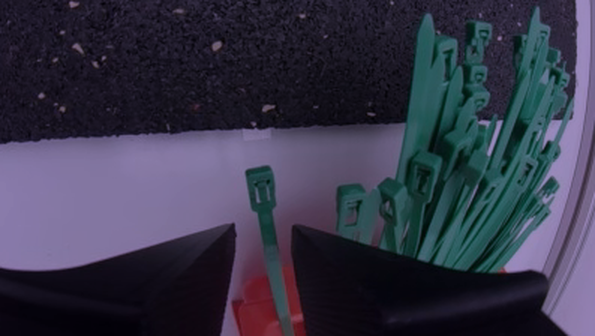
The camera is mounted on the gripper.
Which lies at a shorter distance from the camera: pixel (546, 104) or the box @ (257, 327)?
pixel (546, 104)

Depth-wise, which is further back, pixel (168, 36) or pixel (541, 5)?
pixel (541, 5)

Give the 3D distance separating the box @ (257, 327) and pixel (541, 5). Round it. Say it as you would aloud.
thirty centimetres

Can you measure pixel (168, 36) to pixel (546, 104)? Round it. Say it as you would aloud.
sixteen centimetres

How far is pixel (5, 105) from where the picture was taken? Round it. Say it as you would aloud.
eleven centimetres

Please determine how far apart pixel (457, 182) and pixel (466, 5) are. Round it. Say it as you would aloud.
fourteen centimetres

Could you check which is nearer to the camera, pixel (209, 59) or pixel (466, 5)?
pixel (209, 59)

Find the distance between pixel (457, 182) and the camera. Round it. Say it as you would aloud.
ten centimetres

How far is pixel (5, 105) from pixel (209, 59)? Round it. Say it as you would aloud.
ten centimetres

